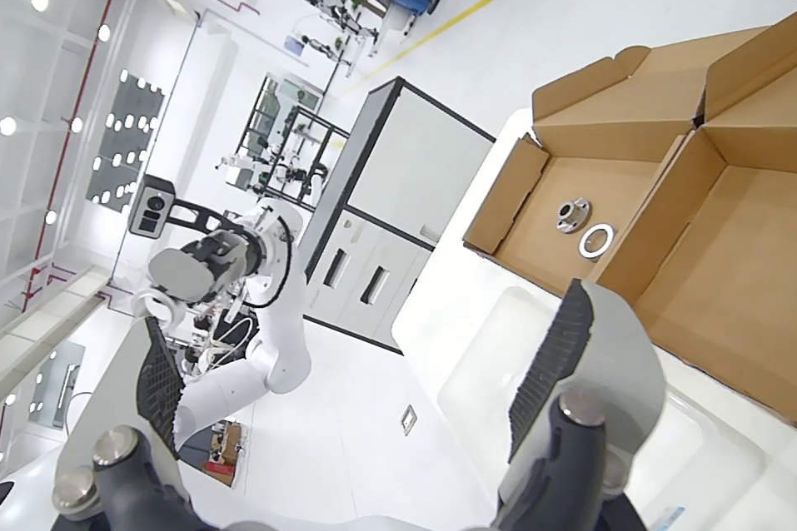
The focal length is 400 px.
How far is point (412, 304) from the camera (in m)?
1.014
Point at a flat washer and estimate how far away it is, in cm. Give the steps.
Location: (597, 238)
Endpoints: (583, 257), (608, 225)
Size in the image = sqrt((608 - 583)**2 + (257 - 225)**2) = 41 px
Actual size ~ 5.4 cm
Depth = focal length * actual size / size in the image = 400 * 5.4 / 41 = 52.7 cm
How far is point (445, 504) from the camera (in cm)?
192.2
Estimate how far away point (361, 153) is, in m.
1.079
